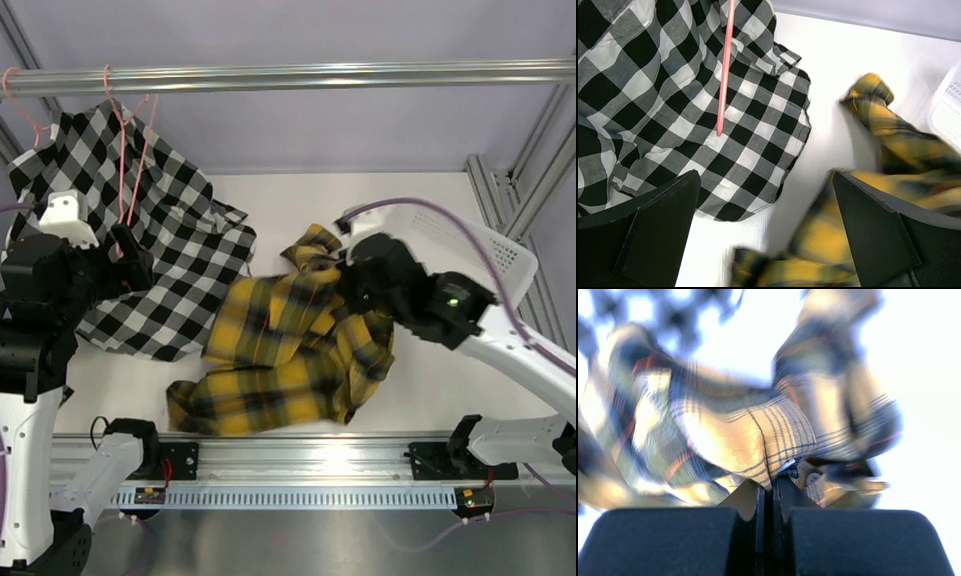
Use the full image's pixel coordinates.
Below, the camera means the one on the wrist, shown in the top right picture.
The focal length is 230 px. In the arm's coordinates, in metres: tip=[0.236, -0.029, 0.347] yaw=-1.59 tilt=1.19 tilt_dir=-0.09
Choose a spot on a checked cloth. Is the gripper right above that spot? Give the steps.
Checked cloth: pixel (667, 101)
Where the gripper would land: (736, 207)
Error right in the image ≈ -0.145 m
Error up in the image ≈ 0.186 m
Image right, in the arm's axes = (cos(yaw), sin(yaw)) = (cos(-1.59), sin(-1.59)) = (-0.019, -1.000)
Image up, in the arm's axes = (-sin(yaw), cos(yaw)) = (1.000, -0.019)
Move = error right · image right + error up · image up = -0.145 · (-0.019, -1.000) + 0.186 · (1.000, -0.019) = (0.189, 0.141) m
New position = tip + move = (0.236, -0.029) + (0.189, 0.141) = (0.425, 0.112) m
Length of the move = √(0.189² + 0.141²) = 0.236 m
Lined up (within 0.02 m)? 0.236 ≥ 0.02, so no
